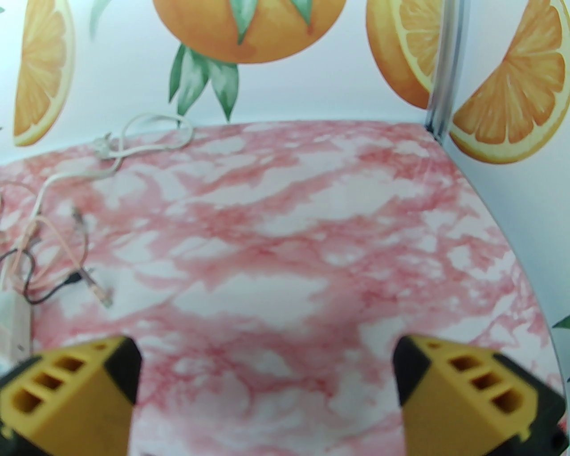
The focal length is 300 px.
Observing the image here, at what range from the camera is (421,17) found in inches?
12.41

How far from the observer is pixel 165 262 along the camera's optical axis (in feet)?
0.77

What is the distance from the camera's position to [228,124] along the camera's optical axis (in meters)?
0.41

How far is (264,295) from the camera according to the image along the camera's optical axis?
212 millimetres

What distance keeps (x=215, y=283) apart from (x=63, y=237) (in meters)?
0.18

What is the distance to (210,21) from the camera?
33.0cm

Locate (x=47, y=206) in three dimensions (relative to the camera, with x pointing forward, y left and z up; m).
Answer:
(0.296, 0.277, 0.013)

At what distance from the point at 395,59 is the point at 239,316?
412 mm

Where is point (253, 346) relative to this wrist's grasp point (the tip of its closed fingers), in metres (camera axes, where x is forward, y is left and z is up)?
(0.093, 0.012, -0.036)

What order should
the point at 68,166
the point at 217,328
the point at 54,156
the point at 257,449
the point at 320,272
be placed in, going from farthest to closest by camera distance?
the point at 54,156 → the point at 68,166 → the point at 320,272 → the point at 217,328 → the point at 257,449

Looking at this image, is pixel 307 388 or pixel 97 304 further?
pixel 97 304

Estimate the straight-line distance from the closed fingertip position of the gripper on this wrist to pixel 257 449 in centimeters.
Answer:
9.7

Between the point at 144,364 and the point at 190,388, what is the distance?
0.04 meters

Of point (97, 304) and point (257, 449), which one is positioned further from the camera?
point (97, 304)

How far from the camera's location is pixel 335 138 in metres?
0.37

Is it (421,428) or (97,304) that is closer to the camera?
(421,428)

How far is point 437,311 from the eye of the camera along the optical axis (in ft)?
0.62

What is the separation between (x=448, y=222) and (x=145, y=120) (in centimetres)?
43.9

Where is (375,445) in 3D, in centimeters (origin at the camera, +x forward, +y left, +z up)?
(12.6, -6.5, -13.8)

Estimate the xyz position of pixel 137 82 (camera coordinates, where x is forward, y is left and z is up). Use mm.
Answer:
(380, 195, 202)

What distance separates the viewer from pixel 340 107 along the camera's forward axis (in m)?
0.43

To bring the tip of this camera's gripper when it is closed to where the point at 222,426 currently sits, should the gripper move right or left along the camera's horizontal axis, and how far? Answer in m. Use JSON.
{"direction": "left", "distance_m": 0.029}

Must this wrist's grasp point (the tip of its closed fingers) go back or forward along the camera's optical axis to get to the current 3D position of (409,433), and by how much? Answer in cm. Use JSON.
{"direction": "back", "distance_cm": 2.0}

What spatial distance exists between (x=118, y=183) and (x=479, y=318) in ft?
1.29

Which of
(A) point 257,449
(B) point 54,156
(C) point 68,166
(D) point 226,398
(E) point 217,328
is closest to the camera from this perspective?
(A) point 257,449

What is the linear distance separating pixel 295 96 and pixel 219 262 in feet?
0.96

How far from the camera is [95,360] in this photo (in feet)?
0.22
